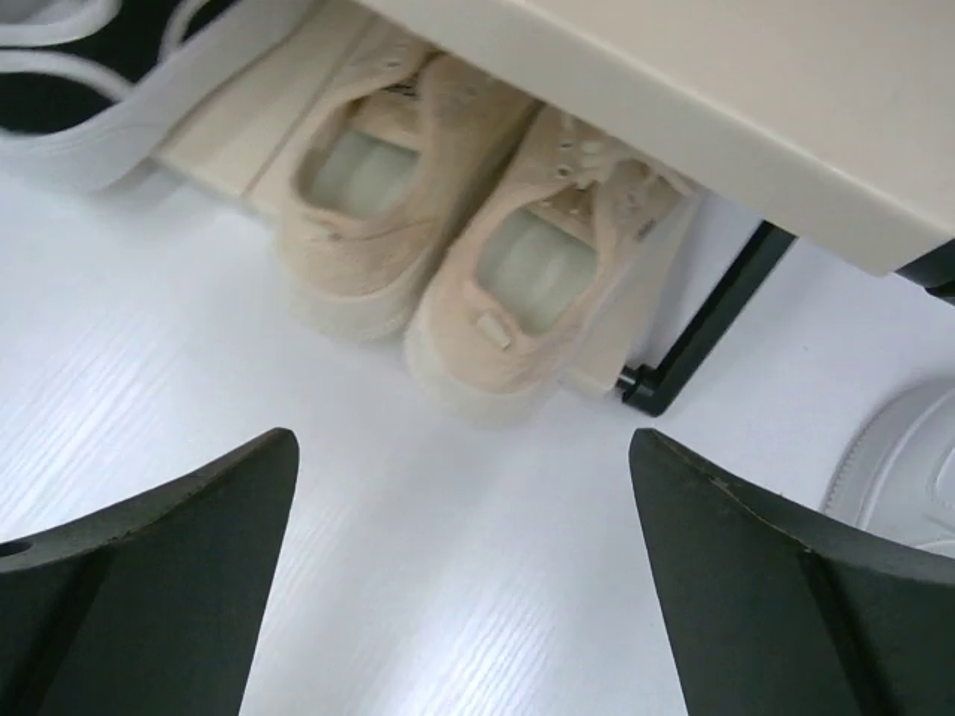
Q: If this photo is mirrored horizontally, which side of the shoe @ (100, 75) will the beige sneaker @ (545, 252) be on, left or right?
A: left
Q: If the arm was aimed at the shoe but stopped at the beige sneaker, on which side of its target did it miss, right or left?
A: right
